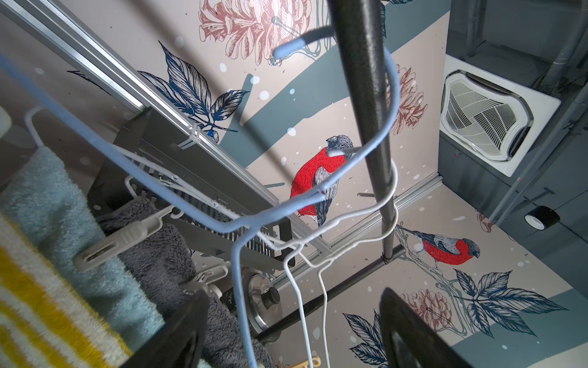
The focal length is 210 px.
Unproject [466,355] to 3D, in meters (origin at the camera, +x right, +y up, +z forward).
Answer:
(0.474, -0.448, 0.562)

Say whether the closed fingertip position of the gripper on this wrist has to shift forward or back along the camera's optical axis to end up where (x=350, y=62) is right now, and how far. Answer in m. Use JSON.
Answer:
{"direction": "back", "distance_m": 0.018}

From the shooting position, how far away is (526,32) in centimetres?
152.9

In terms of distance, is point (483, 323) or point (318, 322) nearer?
point (483, 323)

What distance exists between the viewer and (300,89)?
0.401 metres

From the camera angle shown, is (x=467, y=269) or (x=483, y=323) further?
(x=467, y=269)

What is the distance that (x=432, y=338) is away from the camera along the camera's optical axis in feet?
0.217

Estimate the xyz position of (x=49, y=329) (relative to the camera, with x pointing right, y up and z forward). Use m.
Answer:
(-0.139, -0.080, 0.118)

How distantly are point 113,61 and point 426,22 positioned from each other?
0.531 m

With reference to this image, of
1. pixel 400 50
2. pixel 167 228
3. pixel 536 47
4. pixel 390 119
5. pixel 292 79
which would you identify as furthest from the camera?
pixel 536 47

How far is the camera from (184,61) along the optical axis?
30.0cm

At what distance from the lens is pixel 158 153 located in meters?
0.315

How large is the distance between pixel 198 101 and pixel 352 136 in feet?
1.225

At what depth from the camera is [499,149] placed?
1.977 metres

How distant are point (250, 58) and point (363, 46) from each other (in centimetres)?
31.0

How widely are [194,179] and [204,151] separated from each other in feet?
0.207

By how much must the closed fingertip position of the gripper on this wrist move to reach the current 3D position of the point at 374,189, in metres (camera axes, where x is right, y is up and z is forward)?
(0.064, 0.043, 0.067)

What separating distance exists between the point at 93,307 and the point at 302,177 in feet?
1.525

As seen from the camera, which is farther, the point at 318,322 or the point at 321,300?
the point at 318,322

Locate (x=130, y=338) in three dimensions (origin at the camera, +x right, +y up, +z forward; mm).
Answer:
(-125, -114, 158)

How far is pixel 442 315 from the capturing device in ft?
2.051

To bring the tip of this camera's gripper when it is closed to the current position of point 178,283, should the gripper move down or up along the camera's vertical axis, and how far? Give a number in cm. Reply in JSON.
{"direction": "down", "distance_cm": 5.2}

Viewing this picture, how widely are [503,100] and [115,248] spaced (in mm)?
2485

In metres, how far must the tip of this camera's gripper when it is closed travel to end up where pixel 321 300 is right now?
0.407

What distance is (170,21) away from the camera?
265 millimetres

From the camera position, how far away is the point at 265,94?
38.2 cm

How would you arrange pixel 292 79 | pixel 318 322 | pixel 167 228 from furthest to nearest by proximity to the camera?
1. pixel 318 322
2. pixel 292 79
3. pixel 167 228
